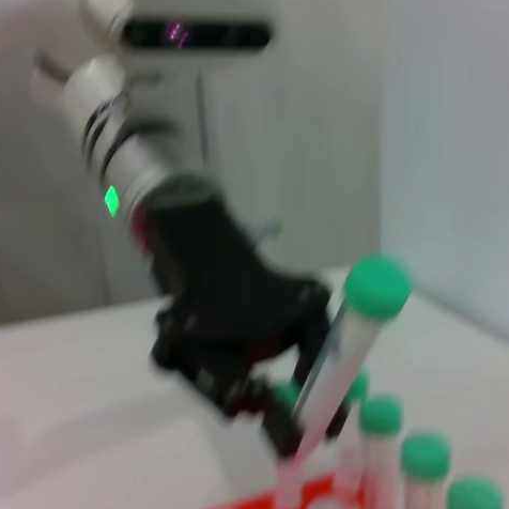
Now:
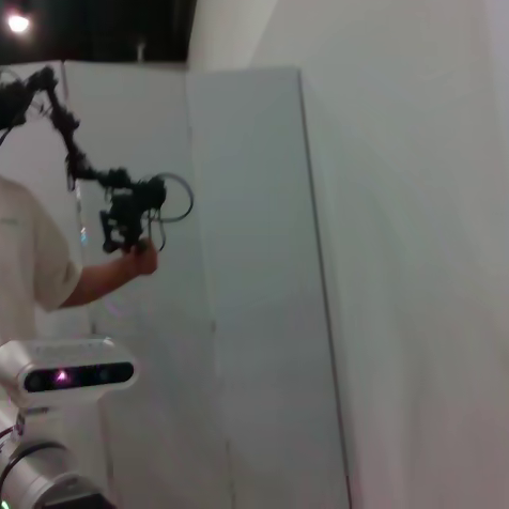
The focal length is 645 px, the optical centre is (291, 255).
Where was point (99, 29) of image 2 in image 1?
out of view
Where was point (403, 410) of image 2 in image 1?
[268, 187]
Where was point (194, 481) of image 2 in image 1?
[65, 255]
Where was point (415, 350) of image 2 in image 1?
[282, 129]
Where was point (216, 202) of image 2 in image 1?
out of view
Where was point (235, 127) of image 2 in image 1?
out of view
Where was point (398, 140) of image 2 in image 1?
out of view
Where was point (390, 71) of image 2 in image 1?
out of view
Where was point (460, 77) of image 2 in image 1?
out of view
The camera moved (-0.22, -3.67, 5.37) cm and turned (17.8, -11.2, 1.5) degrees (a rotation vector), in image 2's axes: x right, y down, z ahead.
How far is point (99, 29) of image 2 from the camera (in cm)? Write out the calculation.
In image 1: out of view, so can't triangulate
Depth by eye ≈ 503.0 cm
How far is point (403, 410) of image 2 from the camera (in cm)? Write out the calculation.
In image 1: (268, 187)
Lens distortion: small
Corrected for the turn = (268, 187) rotated by (-17.8, 11.2, -1.5) degrees = (398, 390)
Disparity in y = 390 − 410 = -20 px
Pixels from centre = 390 − 255 = 135 px
Depth = (focal length × move down − pixels from centre × move ahead) / disparity = (645 × (-3.67) − 135 × 5.37) / (-20) = (-2367.15 − 724.95) / (-20) = -3092.1 / (-20) = 154.6 cm
